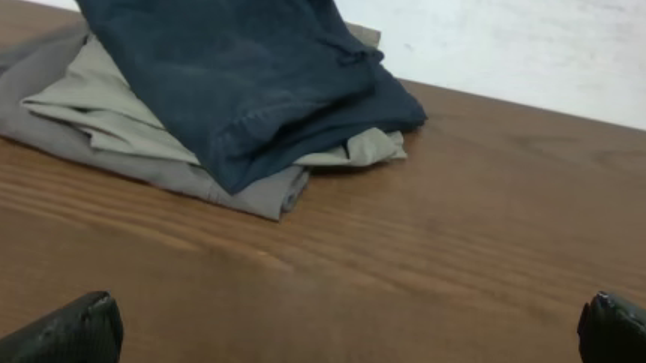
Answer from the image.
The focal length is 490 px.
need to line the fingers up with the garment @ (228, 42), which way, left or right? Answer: left
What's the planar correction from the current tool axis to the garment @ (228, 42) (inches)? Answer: left 4.4 in / down 1.4 in
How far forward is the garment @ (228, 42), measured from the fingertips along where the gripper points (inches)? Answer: 14.2 in
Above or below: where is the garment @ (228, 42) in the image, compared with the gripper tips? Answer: above
